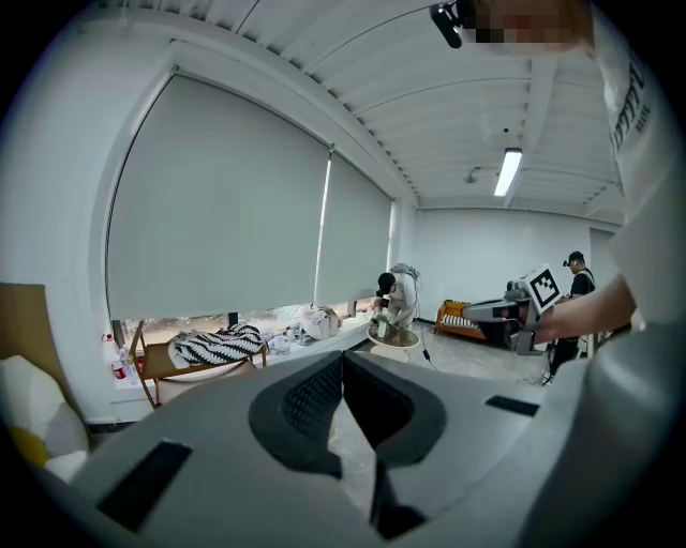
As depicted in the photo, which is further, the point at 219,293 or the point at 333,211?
the point at 333,211

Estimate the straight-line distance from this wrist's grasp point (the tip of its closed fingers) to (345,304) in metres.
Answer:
2.395

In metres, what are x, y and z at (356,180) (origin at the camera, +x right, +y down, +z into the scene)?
(0.176, -1.322, 2.068)

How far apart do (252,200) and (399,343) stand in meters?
1.908

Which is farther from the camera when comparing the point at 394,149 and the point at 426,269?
the point at 426,269

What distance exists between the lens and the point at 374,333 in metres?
1.764

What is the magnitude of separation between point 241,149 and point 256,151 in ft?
0.424

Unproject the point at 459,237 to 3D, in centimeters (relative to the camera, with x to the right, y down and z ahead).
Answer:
(259.4, -85.0, 314.4)

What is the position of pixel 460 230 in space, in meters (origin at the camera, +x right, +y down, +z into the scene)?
(2.624, -0.997, 3.124)

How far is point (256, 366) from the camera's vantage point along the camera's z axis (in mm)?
1067

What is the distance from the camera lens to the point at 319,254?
1.740 metres

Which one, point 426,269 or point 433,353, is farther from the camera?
point 426,269

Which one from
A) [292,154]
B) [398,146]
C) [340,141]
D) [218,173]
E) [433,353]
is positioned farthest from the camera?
[433,353]

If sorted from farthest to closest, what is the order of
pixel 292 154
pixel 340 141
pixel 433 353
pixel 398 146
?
1. pixel 433 353
2. pixel 398 146
3. pixel 340 141
4. pixel 292 154

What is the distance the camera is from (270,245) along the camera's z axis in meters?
1.297

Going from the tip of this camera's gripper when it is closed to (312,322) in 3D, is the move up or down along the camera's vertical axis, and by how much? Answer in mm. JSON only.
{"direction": "down", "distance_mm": 427}

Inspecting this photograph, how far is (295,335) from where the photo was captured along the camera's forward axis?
154.9 centimetres

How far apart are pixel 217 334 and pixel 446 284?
3.962 meters

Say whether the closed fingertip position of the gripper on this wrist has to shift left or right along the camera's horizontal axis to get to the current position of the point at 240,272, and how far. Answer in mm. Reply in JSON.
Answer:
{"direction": "left", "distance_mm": 803}

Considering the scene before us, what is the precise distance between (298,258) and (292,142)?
1.150 metres

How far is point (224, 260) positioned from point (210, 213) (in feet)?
1.154

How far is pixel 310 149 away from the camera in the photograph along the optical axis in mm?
1436

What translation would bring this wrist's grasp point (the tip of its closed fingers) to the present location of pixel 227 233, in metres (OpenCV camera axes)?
(-0.854, -0.353, 0.908)

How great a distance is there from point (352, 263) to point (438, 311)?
2.046 meters

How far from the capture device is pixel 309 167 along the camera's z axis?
4.823 ft

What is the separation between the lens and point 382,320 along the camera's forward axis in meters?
1.658

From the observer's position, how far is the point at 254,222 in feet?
3.811
